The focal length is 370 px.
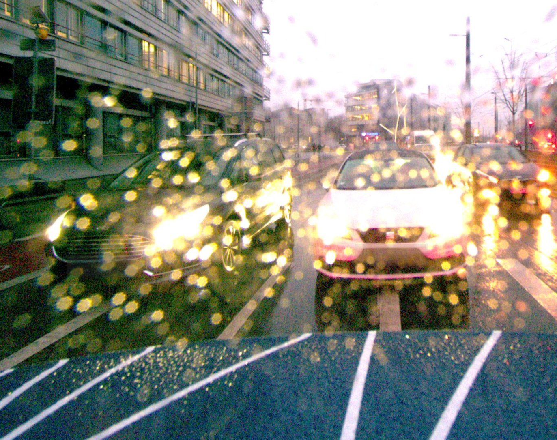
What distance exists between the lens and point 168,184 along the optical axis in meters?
6.71

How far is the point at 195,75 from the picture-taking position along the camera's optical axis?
92.0ft

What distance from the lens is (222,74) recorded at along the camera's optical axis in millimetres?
33132

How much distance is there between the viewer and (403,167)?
16.6ft

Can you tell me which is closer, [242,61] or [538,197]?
[538,197]

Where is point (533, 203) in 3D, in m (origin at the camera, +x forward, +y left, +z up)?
(7.28, -5.64, 0.24)

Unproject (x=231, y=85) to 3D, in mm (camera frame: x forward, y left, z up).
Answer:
(35466, 4388, 12641)

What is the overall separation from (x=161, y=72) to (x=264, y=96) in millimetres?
26129

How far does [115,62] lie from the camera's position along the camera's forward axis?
18.8 meters

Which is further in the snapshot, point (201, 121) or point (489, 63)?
point (201, 121)

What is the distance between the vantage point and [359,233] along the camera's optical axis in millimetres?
3800

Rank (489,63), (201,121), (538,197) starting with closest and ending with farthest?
(538,197) < (489,63) < (201,121)

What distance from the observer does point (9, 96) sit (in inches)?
610

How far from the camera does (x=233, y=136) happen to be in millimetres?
40983

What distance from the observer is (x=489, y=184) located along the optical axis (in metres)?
7.86

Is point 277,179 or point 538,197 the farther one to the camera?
point 538,197

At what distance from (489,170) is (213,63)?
1070 inches

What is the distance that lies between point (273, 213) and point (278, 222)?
1.35 feet

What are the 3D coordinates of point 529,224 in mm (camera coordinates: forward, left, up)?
(6374, -4807, -181)

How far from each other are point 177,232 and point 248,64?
40154 mm

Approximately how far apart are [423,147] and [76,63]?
1848 centimetres

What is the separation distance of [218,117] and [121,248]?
110 ft

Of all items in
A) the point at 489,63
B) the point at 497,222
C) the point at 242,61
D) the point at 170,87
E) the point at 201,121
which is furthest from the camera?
the point at 242,61
